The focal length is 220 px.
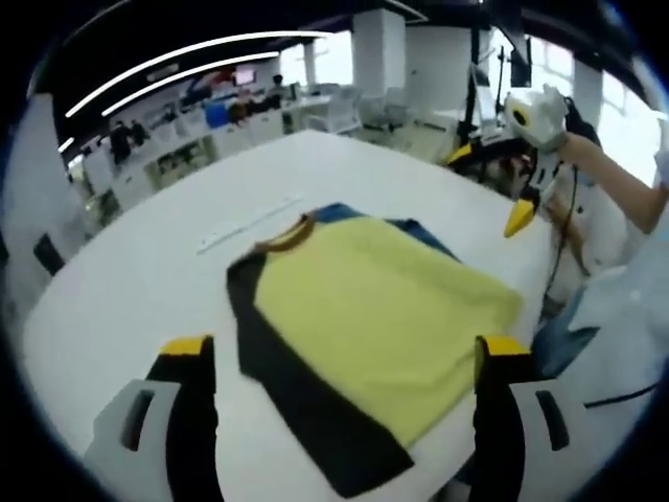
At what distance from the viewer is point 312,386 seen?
21.7cm

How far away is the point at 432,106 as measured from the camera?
3.660 metres

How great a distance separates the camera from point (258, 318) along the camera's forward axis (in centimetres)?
28.3

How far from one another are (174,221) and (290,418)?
0.601 m

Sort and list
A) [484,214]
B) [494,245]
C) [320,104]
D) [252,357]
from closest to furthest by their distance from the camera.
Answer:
[252,357] < [494,245] < [484,214] < [320,104]

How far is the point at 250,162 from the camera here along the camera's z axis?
2.526 feet

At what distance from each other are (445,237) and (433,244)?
42 millimetres

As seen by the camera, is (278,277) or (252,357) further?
(278,277)

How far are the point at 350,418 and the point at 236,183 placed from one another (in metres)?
0.688

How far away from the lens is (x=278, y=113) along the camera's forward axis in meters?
2.040

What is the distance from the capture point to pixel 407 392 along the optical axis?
0.692 feet

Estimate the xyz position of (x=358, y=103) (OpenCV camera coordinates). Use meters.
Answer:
(0.166, -1.583, 2.114)

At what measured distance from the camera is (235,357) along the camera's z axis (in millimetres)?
250

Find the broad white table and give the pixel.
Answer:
(136, 282)

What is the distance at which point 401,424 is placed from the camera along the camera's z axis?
18.2 cm

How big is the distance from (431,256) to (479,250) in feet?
0.381

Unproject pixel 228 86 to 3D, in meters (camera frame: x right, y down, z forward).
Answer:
(-2.741, -3.789, 3.761)

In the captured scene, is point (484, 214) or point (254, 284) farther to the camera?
point (484, 214)
